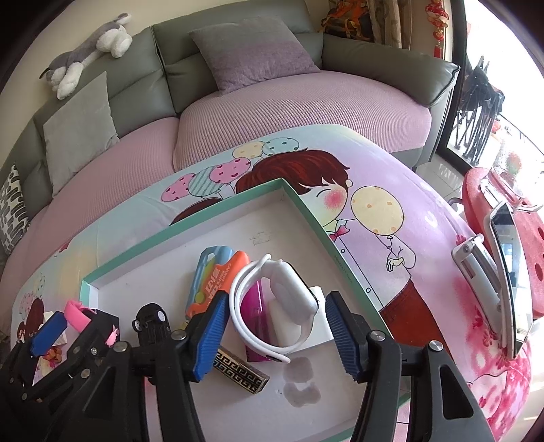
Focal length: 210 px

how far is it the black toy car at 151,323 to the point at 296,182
21.5 cm.
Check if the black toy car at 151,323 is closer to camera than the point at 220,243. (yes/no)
Yes.
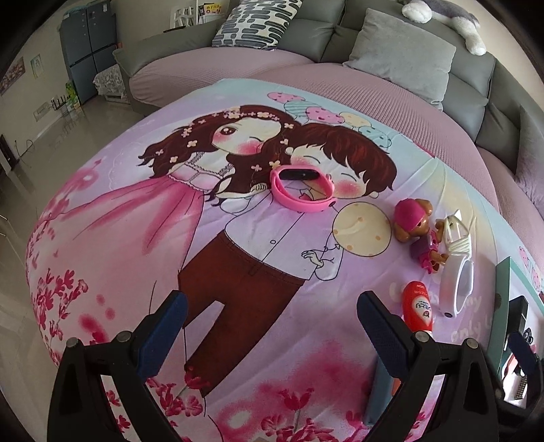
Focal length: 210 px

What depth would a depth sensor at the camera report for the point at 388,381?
10.3 cm.
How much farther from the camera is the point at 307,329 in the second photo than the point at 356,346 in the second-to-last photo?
6.9 cm.
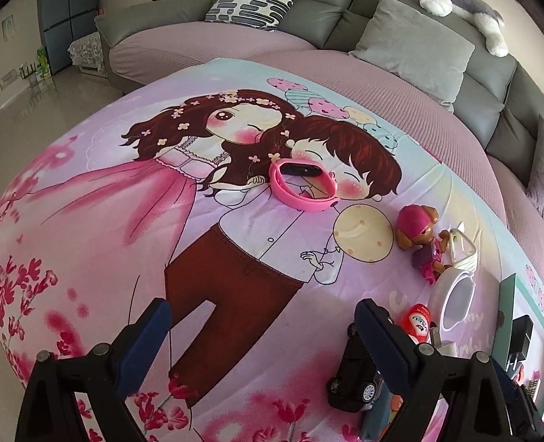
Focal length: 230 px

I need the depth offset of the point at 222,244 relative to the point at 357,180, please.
-6.4 cm.
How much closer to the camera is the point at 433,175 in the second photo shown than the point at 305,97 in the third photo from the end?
19.8 cm.
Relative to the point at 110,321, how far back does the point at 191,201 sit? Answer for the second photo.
6.5 cm.
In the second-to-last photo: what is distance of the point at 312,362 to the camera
12.6 cm.
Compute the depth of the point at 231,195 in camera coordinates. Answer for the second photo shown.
19.7 cm.
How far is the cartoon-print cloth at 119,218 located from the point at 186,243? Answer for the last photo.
6.4 cm.
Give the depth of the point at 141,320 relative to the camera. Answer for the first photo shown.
15.2 cm.
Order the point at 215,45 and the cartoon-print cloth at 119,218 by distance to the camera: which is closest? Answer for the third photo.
The cartoon-print cloth at 119,218.
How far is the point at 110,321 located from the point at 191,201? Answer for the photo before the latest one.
13.3 cm.
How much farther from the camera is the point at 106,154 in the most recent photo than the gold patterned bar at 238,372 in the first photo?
7.0 cm.
